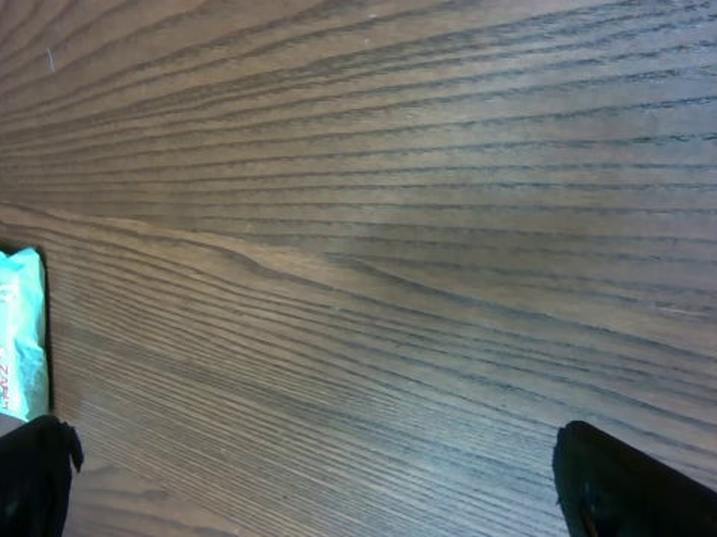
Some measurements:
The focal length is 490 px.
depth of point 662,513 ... 69 millimeters
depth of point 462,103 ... 175 millimeters
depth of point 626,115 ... 158 millimeters
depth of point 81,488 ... 321 millimeters
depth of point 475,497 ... 205 millimeters
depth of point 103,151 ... 248 millimeters
